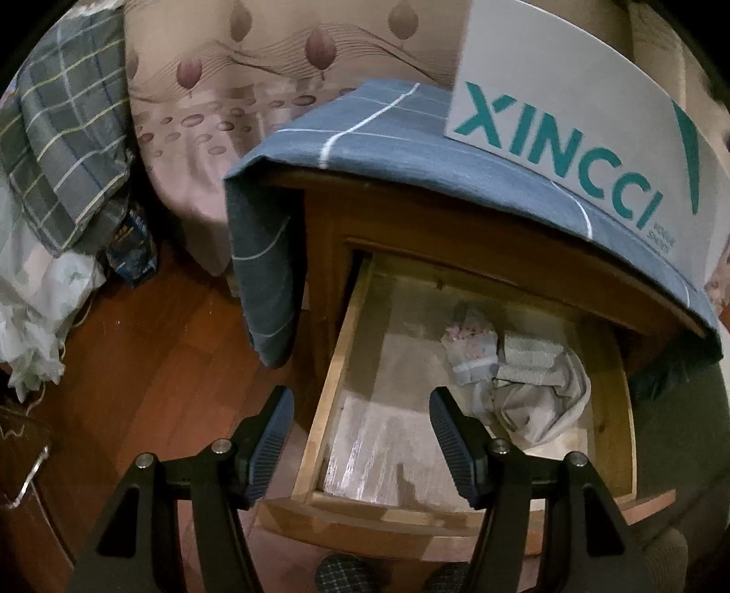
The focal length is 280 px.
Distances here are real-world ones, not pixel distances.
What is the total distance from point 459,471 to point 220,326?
648 millimetres

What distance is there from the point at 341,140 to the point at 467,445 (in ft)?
0.430

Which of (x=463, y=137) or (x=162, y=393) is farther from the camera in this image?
(x=162, y=393)

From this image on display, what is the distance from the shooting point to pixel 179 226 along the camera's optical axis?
0.619 m

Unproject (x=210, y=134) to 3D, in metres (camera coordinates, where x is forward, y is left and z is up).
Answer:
(0.413, 0.297, 0.357)

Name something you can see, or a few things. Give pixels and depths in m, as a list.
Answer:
- open wooden drawer (346, 337): 0.240 m

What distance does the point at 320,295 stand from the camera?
0.262m

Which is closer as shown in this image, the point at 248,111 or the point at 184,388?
the point at 248,111

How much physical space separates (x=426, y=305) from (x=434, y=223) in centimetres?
18.9

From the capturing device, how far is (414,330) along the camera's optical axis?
13.06 inches

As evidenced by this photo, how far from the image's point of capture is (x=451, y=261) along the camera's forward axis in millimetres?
198

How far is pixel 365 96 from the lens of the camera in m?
0.213

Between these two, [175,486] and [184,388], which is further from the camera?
[184,388]

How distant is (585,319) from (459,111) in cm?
38.3

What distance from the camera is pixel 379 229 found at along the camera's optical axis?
193mm

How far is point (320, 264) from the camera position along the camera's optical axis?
23.2cm

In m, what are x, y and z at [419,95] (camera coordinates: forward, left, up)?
(0.267, -0.074, 0.273)

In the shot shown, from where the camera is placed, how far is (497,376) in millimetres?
266
